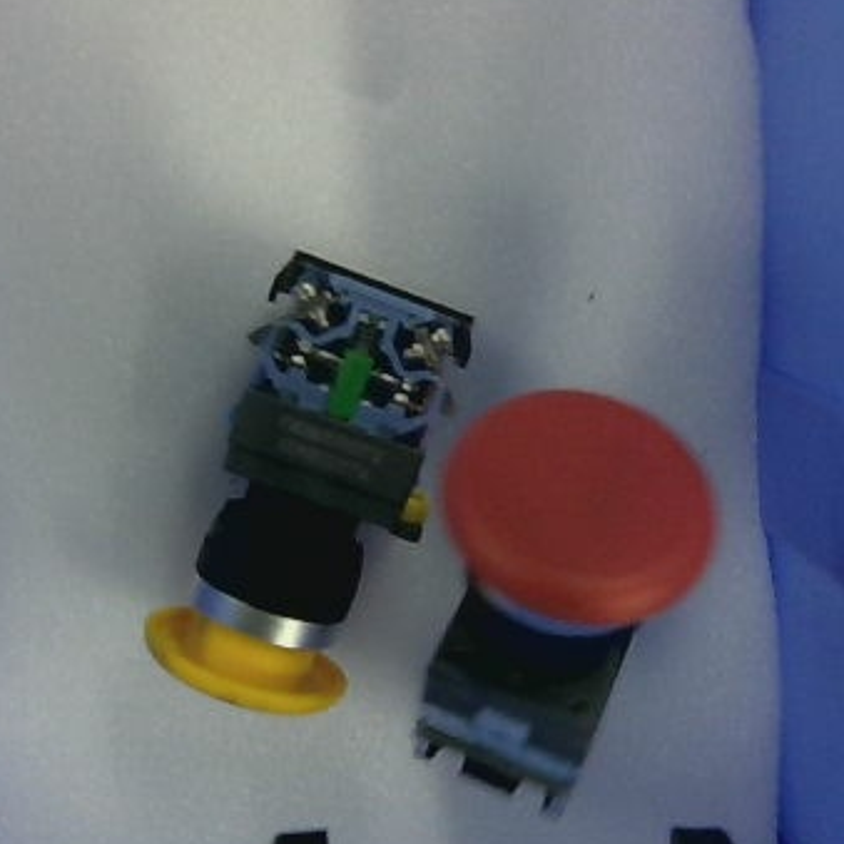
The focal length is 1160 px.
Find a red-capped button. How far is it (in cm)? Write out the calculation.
Position in the image: (583, 516)
Edges: (457, 446), (704, 569)
Apparent size = √((704 − 457)² + (569 − 446)²) = 276 px
Physical size ≈ 4.5 cm
Distance = focal length × physical size ÷ apparent size = 1160 × 4.5 ÷ 276 = 18.9 cm
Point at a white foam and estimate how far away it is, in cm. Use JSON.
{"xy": [100, 93], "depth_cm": 21.5}
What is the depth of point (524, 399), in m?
0.20
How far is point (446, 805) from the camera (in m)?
0.25
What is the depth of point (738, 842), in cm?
25.6
